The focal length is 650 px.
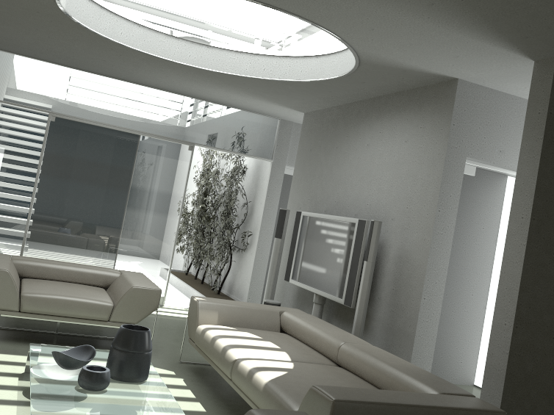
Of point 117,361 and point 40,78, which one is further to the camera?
point 40,78

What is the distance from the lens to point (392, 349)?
17.6ft

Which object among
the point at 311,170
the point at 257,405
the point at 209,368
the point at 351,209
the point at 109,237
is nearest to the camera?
the point at 257,405

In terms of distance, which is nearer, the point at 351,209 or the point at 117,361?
the point at 117,361

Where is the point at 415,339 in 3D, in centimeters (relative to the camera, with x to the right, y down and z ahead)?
(108, 103, 510)

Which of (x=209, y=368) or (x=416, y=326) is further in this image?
(x=209, y=368)

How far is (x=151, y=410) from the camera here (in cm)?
355

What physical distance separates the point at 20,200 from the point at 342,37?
4825 millimetres

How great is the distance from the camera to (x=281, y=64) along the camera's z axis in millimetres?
6407

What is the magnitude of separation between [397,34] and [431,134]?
4.17ft

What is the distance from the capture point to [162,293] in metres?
8.37

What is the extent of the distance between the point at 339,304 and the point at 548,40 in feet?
10.8

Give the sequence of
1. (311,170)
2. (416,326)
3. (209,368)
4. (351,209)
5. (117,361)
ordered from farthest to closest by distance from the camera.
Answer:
(311,170) > (351,209) > (209,368) > (416,326) > (117,361)

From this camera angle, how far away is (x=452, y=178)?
516 cm

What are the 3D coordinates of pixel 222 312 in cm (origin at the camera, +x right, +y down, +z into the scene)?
(-45, 86, 537)

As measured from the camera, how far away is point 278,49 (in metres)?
6.34

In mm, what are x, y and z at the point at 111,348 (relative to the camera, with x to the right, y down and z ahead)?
(-1015, 864, 4060)

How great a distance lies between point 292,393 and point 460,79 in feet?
9.60

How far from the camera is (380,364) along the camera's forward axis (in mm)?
4031

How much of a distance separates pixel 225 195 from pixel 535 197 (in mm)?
6239

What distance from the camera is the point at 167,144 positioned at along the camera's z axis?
27.2 feet

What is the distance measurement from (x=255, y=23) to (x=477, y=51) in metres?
2.06

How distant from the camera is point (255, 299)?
885cm
